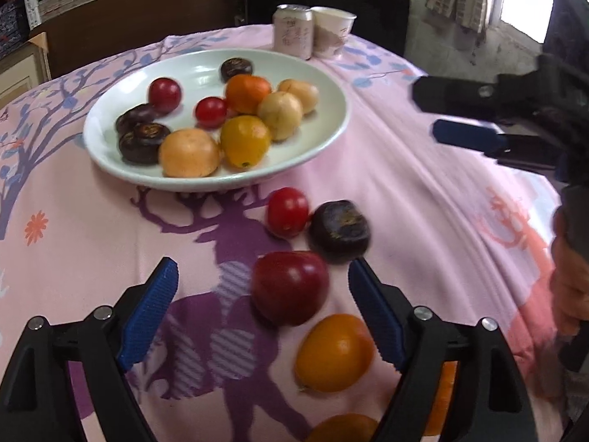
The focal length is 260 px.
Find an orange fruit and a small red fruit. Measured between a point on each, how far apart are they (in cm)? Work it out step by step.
Orange fruit: pixel (334, 353), depth ≈ 9.3 cm
Small red fruit: pixel (288, 212), depth ≈ 15.2 cm
Gap in the image plane ≈ 6.0 cm
Depth gap = 15.2 − 9.3 = 5.9 cm
Distance = √(gap in the image plane² + depth gap²) = √(6.0² + 5.9²) = 8.4 cm
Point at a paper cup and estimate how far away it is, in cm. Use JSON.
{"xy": [332, 30], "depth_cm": 34.0}
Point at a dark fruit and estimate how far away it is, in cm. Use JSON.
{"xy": [340, 231], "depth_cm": 14.4}
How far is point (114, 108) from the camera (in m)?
0.235
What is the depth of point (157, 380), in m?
0.103
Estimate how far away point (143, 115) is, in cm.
20.4
